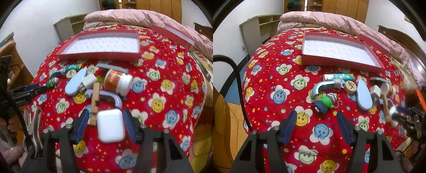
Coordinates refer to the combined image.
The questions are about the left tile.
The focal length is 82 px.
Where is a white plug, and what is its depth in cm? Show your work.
Location: (89, 81)
Opposite edges: (78, 89), (96, 77)
Apparent span = √((96 − 78)² + (89 − 77)²) = 22 px
Physical span ≈ 4.5 cm
Depth = focal length × physical span ÷ apparent span = 82 × 4.5 ÷ 22 = 16.8 cm
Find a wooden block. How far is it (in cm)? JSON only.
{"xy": [95, 98], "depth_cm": 14.1}
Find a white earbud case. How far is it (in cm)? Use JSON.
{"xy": [110, 125], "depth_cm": 11.3}
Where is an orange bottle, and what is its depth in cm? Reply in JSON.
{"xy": [117, 82], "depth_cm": 13.3}
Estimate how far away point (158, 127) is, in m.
0.109
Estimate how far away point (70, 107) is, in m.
0.161
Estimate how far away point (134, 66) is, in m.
0.192
